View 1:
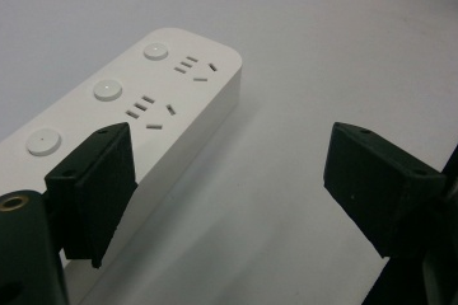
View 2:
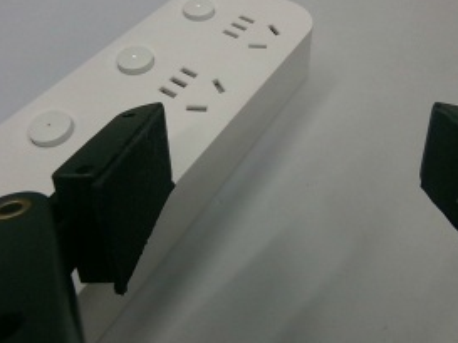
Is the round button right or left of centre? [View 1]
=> left
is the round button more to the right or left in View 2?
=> left
